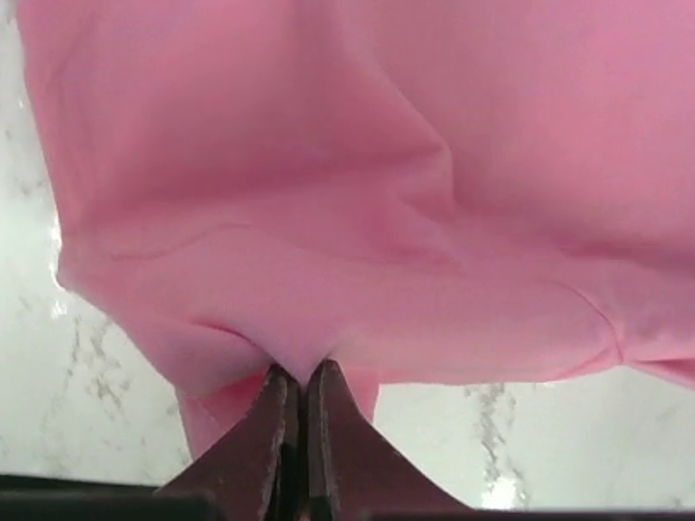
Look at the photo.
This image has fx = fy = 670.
Tell me the distance between the camera and the spot at pixel (229, 180).
A. 10 inches
B. 6 inches
A. 10 inches

I want to know how far the spot at pixel (306, 163) is from the camera.
A. 4 inches
B. 18 inches
C. 11 inches
D. 7 inches
C. 11 inches

How far from the camera would you say the spot at pixel (617, 139) is?
A. 20 inches
B. 12 inches
C. 31 inches
B. 12 inches

Find the depth of the spot at pixel (627, 67).
A. 12 inches
B. 27 inches
A. 12 inches

Quick one: depth of the spot at pixel (694, 240)?
A. 13 inches
B. 8 inches
A. 13 inches

How far does the spot at pixel (615, 458) lie from the point of view of this shot?
A. 25 inches
B. 16 inches
B. 16 inches

Estimate how far from the lens the spot at pixel (629, 463) is.
A. 23 inches
B. 16 inches
B. 16 inches

